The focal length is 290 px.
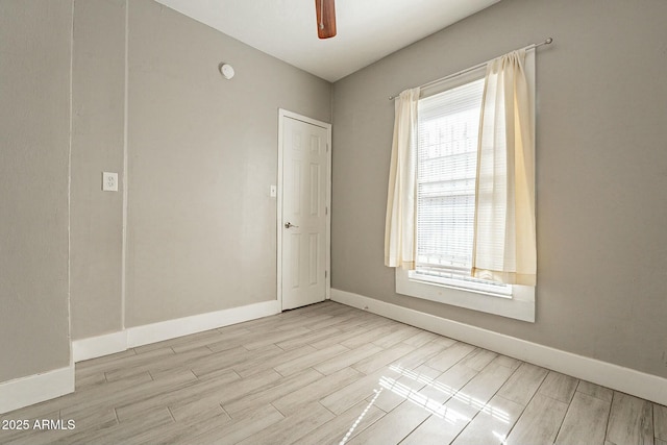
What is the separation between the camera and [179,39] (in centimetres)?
267

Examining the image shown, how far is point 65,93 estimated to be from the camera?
5.79ft

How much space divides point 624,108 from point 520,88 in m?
0.65

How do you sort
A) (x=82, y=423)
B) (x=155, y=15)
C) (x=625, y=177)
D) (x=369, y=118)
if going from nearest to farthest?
(x=82, y=423) → (x=625, y=177) → (x=155, y=15) → (x=369, y=118)

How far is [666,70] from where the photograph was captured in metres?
1.73

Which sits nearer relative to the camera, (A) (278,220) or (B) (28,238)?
(B) (28,238)

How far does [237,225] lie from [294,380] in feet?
5.68

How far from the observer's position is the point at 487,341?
2459 millimetres

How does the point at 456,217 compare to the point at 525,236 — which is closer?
the point at 525,236

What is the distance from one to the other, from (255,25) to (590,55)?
279cm

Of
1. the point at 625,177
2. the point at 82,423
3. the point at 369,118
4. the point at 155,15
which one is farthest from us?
the point at 369,118

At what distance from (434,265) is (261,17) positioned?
2.88 metres

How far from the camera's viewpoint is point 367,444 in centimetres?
137

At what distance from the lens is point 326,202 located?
3.95 meters

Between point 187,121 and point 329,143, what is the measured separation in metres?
1.83

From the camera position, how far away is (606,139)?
1928 mm

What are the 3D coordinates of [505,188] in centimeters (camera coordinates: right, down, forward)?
(136, -27, 225)

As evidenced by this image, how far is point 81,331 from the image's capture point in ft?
7.15

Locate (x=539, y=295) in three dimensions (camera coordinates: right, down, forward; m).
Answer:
(1.58, 0.56, 2.19)

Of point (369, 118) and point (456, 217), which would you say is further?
point (369, 118)

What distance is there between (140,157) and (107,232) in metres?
0.68

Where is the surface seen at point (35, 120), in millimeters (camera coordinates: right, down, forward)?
(-1752, -601, 1685)

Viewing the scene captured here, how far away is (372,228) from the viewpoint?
11.4ft
